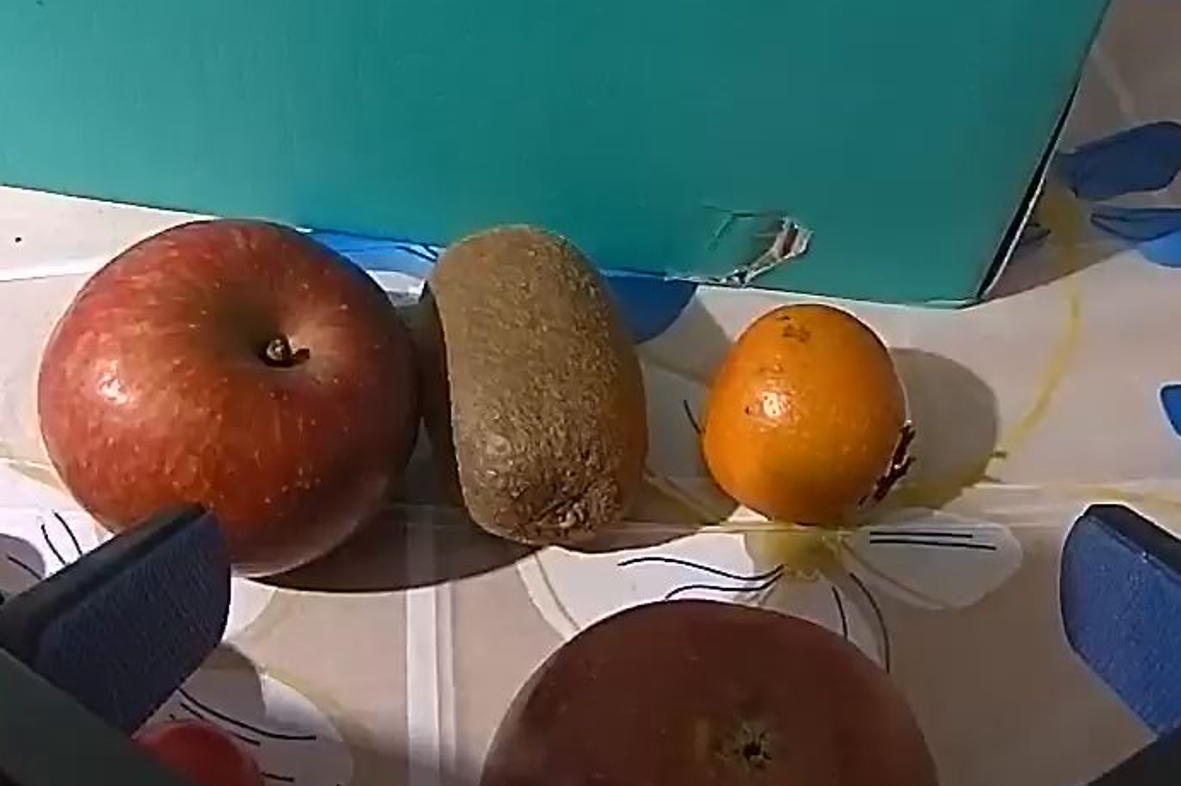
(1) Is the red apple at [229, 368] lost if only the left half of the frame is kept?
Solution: no
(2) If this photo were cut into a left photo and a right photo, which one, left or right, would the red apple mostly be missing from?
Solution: right
